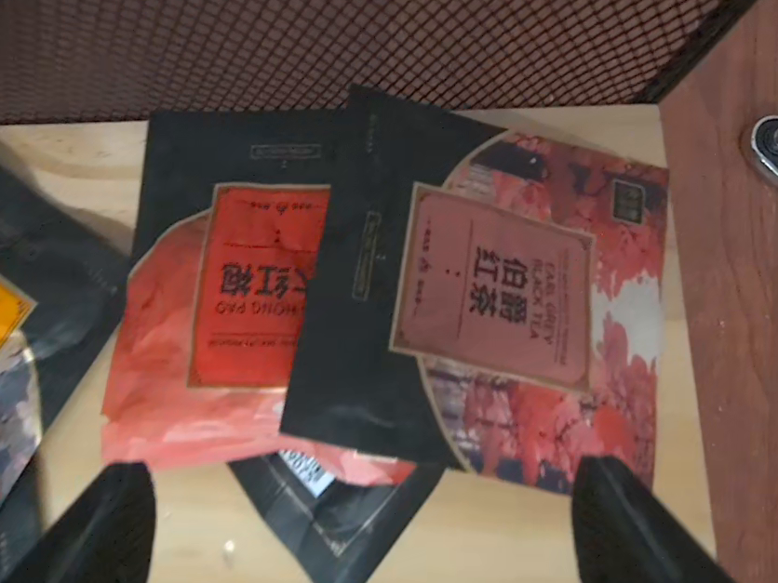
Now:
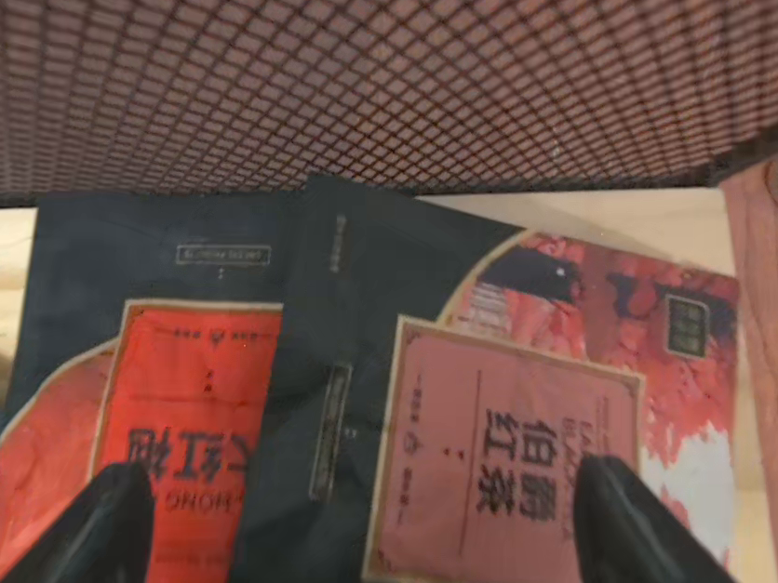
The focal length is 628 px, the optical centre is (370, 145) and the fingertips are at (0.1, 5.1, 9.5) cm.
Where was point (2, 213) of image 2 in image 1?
[122, 124]
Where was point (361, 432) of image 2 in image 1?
[388, 257]
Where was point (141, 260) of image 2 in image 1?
[226, 157]
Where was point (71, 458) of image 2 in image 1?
[181, 285]
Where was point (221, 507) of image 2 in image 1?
[289, 312]
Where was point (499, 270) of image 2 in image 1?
[487, 156]
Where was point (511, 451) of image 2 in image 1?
[494, 275]
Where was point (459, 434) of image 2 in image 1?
[457, 261]
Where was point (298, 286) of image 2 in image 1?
[341, 164]
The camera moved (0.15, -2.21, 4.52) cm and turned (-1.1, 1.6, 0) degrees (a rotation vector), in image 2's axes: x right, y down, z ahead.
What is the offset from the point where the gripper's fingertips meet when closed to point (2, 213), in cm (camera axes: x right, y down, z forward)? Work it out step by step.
In image 1: (122, 124)
Lens distortion: small
Corrected for the turn = (122, 124) rotated by (1.1, -1.6, 0) degrees = (101, 112)
Disparity in y = 112 − 213 = -101 px
Pixels from centre = 112 − 145 = -33 px
Depth = (focal length × move down − pixels from centre × move ahead) / disparity = (628 × (-2.21) − (-33) × 4.52) / (-101) = (-1387.88 − (-149.16)) / (-101) = -1238.72 / (-101) = 12.3 cm
Right of the camera = (x − centre x) × depth / focal length = (2 − 370) × 12.3 / 628 = -7.2 cm
Down from the camera = (y − centre y) × depth / focal length = (213 − 145) × 12.3 / 628 = 1.3 cm
From the fingertips = (right, down, depth) − fingertips = (-7.2, 1.3, 12.3) − (0.1, 5.1, 9.5) = (-7.3, -3.8, 2.8) cm
Would the fingertips close on that exact spot? no
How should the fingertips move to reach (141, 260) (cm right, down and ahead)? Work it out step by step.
In image 1: (226, 157)
Lens distortion: small
Corrected for the turn = (226, 157) rotated by (1.1, -1.6, 0) degrees = (207, 145)
Disparity in y = 145 − 260 = -115 px
Pixels from centre = 145 − 145 = 0 px
Depth = (focal length × move down − pixels from centre × move ahead) / disparity = (628 × (-2.21) − 0 × 4.52) / (-115) = (-1387.88 − 0) / (-115) = -1387.88 / (-115) = 12.1 cm
Right of the camera = (x − centre x) × depth / focal length = (141 − 370) × 12.1 / 628 = -4.4 cm
Down from the camera = (y − centre y) × depth / focal length = (260 − 145) × 12.1 / 628 = 2.2 cm
From the fingertips = (right, down, depth) − fingertips = (-4.4, 2.2, 12.1) − (0.1, 5.1, 9.5) = (-4.5, -2.9, 2.6) cm
Would the fingertips close on that exact spot? no
